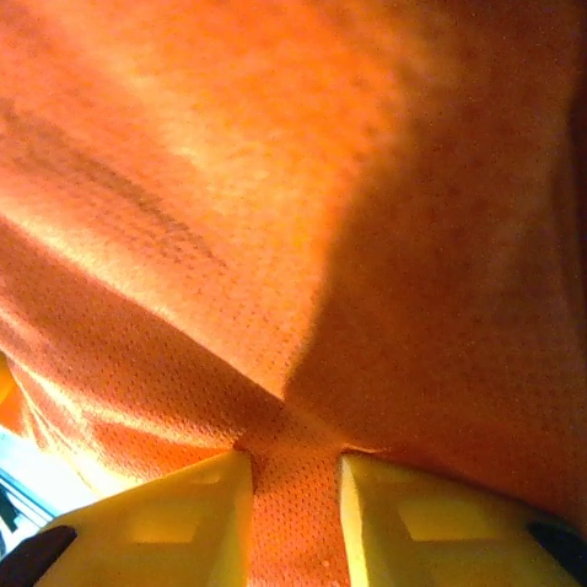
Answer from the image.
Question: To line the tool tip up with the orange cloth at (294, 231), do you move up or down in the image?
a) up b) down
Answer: a

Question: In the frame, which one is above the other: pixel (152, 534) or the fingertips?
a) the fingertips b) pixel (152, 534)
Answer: a

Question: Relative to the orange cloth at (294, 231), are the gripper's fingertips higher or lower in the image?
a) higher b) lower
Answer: b

